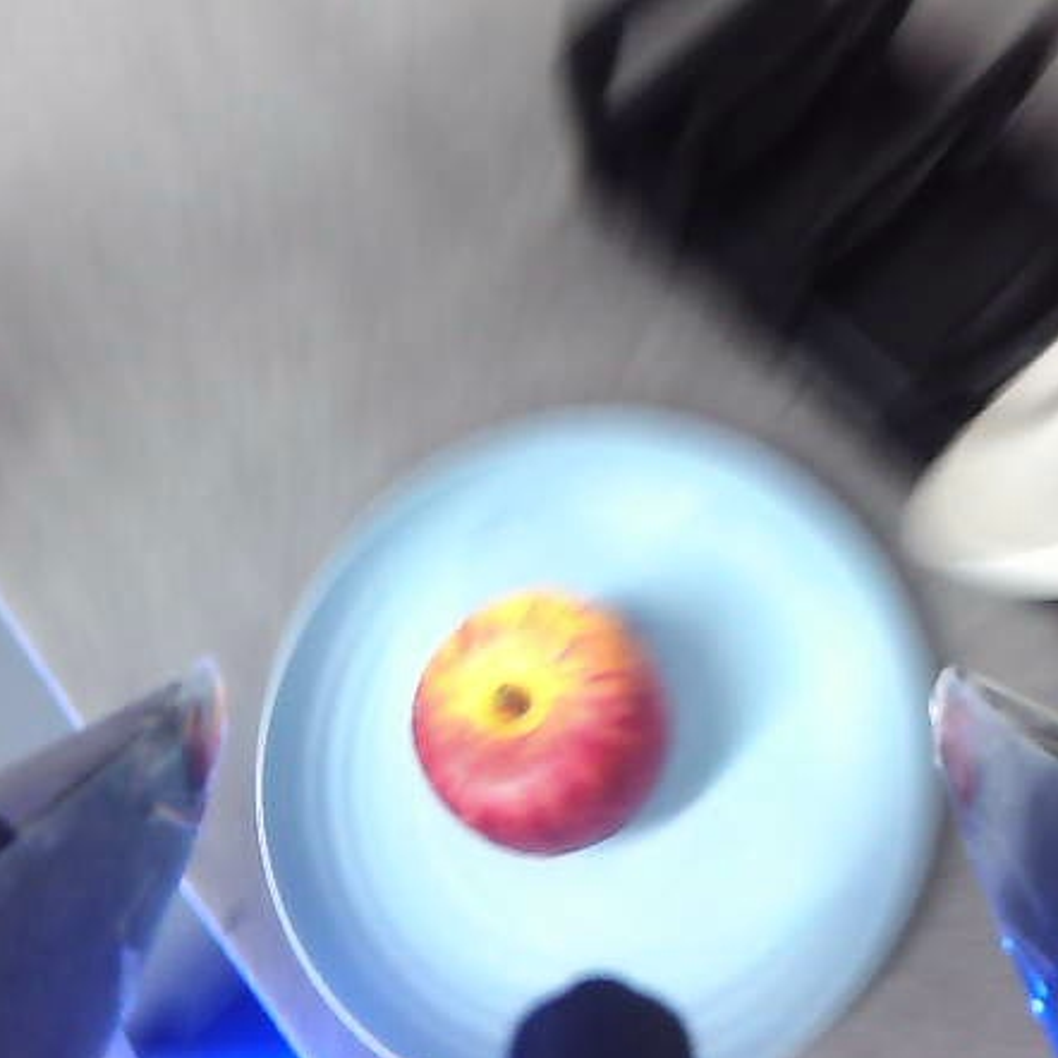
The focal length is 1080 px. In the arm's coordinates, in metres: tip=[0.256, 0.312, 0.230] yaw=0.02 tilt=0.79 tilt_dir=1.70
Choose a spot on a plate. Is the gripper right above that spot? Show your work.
Plate: at (712, 590)
Where the gripper would land: (661, 886)
Offset right in the image: about 0.019 m
Offset up in the image: about 0.089 m
Image right, in the arm's axes = (cos(yaw), sin(yaw)) = (cos(0.02), sin(0.02)) = (1.000, 0.020)
Image up, in the arm's axes = (-sin(yaw), cos(yaw)) = (-0.020, 1.000)
Move = offset right * image right + offset up * image up = 0.019 * (1.000, 0.020) + 0.089 * (-0.020, 1.000) = (0.017, 0.089) m
Goal = tip + move = (0.256, 0.312) + (0.017, 0.089) = (0.273, 0.401) m
Length of the move = sqrt(0.017^2 + 0.089^2) = 0.091 m
Lined up (within 0.02 m)? 0.091 >= 0.02, so no
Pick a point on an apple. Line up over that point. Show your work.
Apple: at (542, 724)
Where the gripper would land: (661, 886)
Offset right in the image: about -0.026 m
Offset up in the image: about 0.034 m
Image right, in the arm's axes = (cos(yaw), sin(yaw)) = (cos(0.02), sin(0.02)) = (1.000, 0.020)
Image up, in the arm's axes = (-sin(yaw), cos(yaw)) = (-0.020, 1.000)
Move = offset right * image right + offset up * image up = -0.026 * (1.000, 0.020) + 0.034 * (-0.020, 1.000) = (-0.027, 0.033) m
Goal = tip + move = (0.256, 0.312) + (-0.027, 0.033) = (0.229, 0.345) m
Length of the move = sqrt((-0.027)^2 + 0.033^2) = 0.043 m
Lined up before the move (within 0.02 m)? 0.043 >= 0.02, so no
